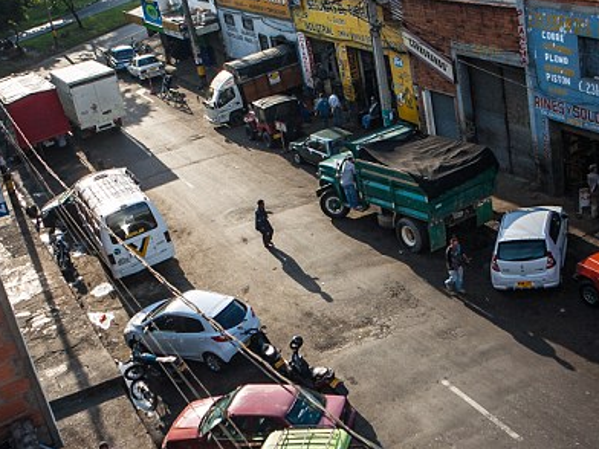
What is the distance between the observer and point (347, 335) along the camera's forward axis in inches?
798

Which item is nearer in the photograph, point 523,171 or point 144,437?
point 144,437

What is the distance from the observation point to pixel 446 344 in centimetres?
1915

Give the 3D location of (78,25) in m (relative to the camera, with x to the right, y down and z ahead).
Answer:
(-17.25, -15.58, 66.04)

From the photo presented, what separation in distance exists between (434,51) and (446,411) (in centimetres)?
1478

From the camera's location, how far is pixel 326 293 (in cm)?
2237

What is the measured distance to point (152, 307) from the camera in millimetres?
21291

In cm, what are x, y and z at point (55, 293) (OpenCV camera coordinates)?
(-498, 142, 1738)

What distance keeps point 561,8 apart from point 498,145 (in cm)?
597

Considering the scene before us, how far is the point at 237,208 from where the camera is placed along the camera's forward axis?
29007 millimetres

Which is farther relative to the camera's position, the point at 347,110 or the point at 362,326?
the point at 347,110

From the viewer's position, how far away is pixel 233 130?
123 ft

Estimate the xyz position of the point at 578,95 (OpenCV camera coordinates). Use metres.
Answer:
(7.61, -3.52, 23.03)

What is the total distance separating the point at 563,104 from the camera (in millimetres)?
23690

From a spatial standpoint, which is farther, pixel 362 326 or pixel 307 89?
pixel 307 89

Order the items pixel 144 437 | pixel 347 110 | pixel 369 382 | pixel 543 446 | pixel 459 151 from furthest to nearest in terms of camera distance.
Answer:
1. pixel 347 110
2. pixel 459 151
3. pixel 369 382
4. pixel 543 446
5. pixel 144 437

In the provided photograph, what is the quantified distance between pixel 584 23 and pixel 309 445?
45.6ft

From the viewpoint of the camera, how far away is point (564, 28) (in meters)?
22.6

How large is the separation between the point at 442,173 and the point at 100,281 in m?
10.8

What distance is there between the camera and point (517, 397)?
664 inches

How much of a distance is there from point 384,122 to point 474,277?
10.1 m

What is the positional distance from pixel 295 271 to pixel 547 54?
932 centimetres

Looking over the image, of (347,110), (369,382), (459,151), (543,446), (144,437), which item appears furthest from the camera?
(347,110)
